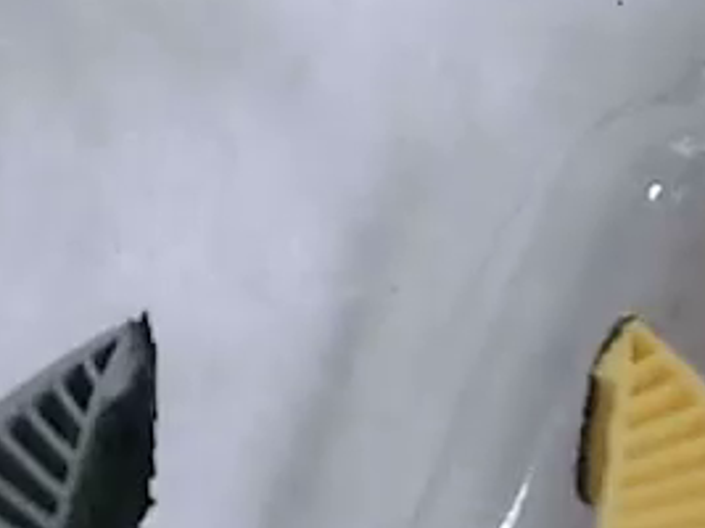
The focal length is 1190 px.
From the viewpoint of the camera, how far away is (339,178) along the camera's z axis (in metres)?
0.176

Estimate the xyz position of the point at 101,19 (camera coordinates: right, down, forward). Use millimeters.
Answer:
(-36, -35, 168)

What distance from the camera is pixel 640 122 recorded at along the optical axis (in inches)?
7.15

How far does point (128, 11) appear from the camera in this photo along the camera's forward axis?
16.9 centimetres

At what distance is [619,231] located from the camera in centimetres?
18.2

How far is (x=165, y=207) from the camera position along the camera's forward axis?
0.565 feet

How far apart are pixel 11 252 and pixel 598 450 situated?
0.090 meters

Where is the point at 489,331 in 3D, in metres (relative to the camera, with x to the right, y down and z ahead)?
(0.020, 0.010, 0.181)

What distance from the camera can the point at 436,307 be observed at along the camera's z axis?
0.590 ft

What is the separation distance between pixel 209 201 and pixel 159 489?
0.043 metres

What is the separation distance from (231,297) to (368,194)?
0.025 metres

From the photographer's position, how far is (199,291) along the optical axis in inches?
6.86

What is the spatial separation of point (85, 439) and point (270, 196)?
7.3 cm

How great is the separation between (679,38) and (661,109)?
11 mm

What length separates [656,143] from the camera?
18.2cm

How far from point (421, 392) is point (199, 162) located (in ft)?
0.156

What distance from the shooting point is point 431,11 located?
0.176 meters

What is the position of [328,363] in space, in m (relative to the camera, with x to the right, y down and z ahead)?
(-0.004, 0.015, 0.178)
